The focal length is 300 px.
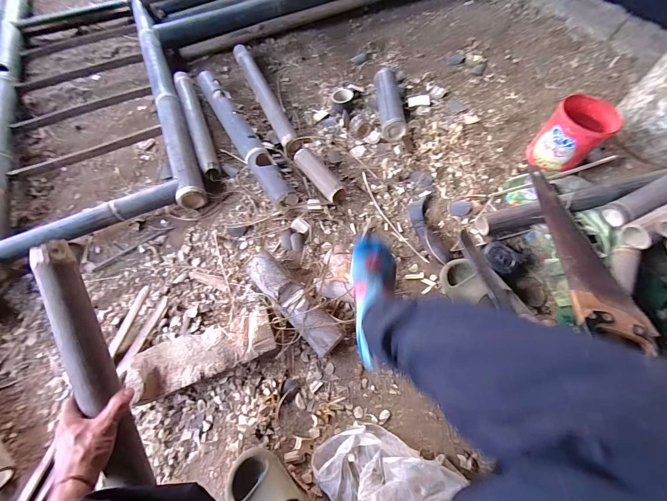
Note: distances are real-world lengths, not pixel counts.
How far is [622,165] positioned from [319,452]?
1.040 metres

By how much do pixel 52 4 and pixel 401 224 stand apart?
1.961 m

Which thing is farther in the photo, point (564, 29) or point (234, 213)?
point (564, 29)

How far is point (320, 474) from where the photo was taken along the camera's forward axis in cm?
55.2

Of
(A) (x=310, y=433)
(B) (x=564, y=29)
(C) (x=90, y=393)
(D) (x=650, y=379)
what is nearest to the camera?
(D) (x=650, y=379)

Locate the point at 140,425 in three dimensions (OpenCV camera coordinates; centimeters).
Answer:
(-38.7, 35.0, 60.3)

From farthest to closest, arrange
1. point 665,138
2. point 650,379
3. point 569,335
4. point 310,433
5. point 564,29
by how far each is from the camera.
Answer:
point 564,29
point 665,138
point 310,433
point 569,335
point 650,379

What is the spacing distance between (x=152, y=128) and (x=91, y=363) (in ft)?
2.663

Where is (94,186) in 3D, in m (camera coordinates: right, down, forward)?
(-0.739, -0.197, 0.930)

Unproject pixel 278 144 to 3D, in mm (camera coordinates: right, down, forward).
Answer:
(-172, -330, 944)

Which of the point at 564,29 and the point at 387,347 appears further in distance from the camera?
the point at 564,29

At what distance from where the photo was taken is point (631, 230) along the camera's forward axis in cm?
66.6

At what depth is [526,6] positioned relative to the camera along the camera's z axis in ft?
3.808

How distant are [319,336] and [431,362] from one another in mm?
302

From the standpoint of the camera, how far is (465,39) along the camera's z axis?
3.743 feet

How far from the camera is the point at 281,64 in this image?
1.159 meters

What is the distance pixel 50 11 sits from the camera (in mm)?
1396

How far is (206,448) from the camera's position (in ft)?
1.934

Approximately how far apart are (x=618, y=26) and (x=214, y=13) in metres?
1.423

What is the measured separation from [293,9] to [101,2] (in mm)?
976

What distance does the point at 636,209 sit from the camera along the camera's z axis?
0.674 m

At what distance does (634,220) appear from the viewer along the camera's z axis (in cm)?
67.1

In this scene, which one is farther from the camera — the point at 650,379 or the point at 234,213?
the point at 234,213
